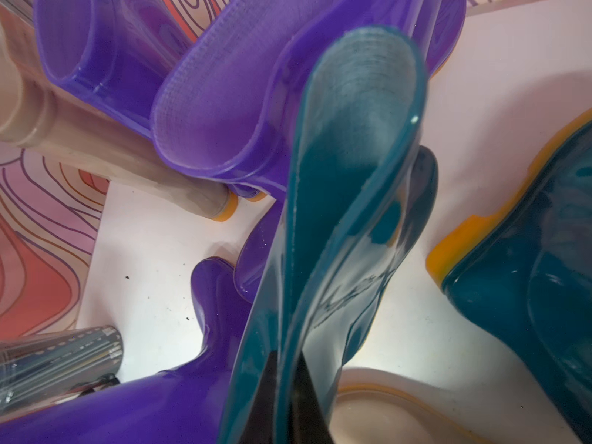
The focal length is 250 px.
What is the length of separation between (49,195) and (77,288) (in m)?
0.179

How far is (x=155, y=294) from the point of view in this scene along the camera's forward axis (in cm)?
39.9

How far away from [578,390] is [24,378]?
0.520 meters

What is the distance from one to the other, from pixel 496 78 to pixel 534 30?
0.073 meters

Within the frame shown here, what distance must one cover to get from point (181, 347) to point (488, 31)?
1.959 feet

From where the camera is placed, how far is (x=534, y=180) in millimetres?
234

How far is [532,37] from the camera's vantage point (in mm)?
327

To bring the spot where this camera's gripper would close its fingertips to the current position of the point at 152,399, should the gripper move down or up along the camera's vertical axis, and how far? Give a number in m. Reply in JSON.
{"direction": "down", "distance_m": 0.064}

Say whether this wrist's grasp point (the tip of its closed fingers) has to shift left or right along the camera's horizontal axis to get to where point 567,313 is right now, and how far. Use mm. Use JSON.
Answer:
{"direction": "right", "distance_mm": 192}

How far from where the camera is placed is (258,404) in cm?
6.8

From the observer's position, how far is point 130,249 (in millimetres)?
435

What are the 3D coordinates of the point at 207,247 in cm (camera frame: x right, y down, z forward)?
(-14.2, 3.8, 39.2)

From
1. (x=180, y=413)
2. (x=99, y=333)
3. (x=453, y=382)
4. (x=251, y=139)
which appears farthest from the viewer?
(x=99, y=333)

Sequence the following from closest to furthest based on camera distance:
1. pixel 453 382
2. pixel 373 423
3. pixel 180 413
pixel 180 413 < pixel 373 423 < pixel 453 382

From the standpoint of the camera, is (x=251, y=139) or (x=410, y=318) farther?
(x=410, y=318)

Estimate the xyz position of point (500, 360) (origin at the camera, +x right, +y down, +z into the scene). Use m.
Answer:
(0.212, 0.134, 0.265)

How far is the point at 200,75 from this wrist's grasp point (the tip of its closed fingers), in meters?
0.119

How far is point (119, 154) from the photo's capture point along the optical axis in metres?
0.203

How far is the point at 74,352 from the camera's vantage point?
13.13 inches

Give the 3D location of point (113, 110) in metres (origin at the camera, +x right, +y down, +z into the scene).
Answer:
(-0.120, -0.068, 0.158)

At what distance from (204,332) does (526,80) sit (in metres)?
0.485

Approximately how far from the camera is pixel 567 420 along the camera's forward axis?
0.582 ft

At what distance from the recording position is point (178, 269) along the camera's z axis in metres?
0.398

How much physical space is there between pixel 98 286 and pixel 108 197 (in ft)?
0.530

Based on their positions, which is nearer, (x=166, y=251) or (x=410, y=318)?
(x=410, y=318)

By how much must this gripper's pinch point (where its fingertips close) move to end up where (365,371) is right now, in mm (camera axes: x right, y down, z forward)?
(83, 113, 200)
